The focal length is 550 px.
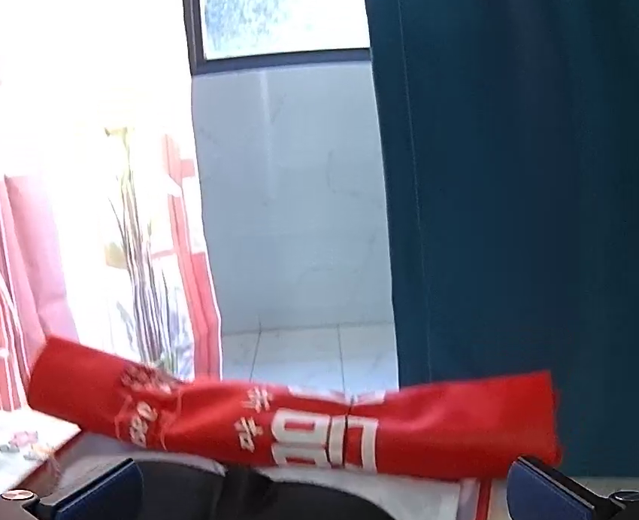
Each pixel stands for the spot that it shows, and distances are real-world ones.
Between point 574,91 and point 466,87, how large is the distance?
87 mm

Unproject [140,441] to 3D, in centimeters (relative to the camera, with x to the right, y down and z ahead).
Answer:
(-12.6, 12.5, 36.6)

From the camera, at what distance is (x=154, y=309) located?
0.99 meters

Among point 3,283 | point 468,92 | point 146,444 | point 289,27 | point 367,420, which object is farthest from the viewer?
point 289,27

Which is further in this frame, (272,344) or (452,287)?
(272,344)

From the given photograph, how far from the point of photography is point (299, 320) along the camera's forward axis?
2.19 meters

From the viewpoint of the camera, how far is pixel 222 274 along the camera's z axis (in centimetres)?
215.5

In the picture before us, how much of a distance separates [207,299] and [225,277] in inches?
40.44

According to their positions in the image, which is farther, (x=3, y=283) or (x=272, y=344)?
(x=272, y=344)

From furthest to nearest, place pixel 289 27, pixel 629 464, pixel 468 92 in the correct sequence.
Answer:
pixel 289 27 > pixel 629 464 > pixel 468 92

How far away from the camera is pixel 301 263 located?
213.4cm

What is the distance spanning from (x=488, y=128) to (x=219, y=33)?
1.84 m

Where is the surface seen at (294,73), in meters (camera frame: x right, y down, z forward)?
(-0.091, -0.678, 1.960)

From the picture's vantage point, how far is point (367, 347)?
1.98 m

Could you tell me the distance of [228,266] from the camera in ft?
7.04

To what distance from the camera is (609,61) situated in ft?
1.19

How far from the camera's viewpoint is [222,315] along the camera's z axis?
2187 millimetres

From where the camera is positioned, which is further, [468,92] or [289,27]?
[289,27]

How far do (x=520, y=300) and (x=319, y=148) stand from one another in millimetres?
1629

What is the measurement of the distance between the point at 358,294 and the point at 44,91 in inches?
62.66

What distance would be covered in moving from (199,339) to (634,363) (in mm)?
860

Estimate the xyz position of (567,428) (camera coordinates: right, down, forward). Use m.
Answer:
(0.237, 0.156, 0.482)

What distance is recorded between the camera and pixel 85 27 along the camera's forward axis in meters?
0.77
